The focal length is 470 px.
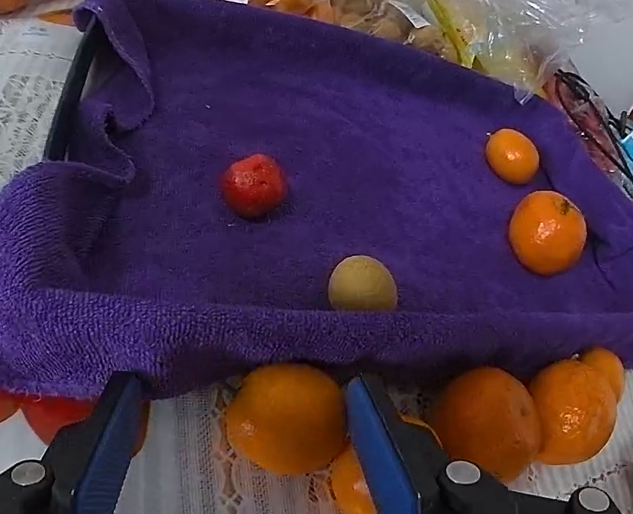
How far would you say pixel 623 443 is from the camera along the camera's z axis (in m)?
0.193

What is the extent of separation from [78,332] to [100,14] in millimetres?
167

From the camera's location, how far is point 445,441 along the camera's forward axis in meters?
0.134

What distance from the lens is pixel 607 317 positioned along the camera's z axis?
182 mm

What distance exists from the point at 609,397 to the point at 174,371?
0.519ft

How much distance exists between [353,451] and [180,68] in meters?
0.205

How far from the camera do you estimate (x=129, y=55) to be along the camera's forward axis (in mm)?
193

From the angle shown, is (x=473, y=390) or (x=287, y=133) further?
(x=287, y=133)

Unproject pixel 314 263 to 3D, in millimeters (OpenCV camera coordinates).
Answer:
(-1, 3, 178)

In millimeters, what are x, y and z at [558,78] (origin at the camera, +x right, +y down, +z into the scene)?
(237, -167, 383)

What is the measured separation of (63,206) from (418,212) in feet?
0.528

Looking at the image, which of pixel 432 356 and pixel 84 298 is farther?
pixel 432 356

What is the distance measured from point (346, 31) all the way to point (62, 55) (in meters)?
0.167

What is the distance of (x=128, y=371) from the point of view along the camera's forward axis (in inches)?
4.15

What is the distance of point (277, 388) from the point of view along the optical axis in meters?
0.117

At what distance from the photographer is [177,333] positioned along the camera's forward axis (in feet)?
0.344

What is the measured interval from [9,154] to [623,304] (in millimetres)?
342

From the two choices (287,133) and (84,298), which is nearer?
(84,298)

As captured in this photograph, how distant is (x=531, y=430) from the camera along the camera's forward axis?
13.6 cm

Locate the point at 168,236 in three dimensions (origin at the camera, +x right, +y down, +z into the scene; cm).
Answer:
(-5.2, -0.7, 16.0)

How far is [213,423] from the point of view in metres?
0.131

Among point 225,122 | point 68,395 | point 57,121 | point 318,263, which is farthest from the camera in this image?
point 225,122

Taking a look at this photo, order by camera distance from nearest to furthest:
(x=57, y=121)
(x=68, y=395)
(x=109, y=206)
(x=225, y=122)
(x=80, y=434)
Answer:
(x=80, y=434), (x=68, y=395), (x=57, y=121), (x=109, y=206), (x=225, y=122)
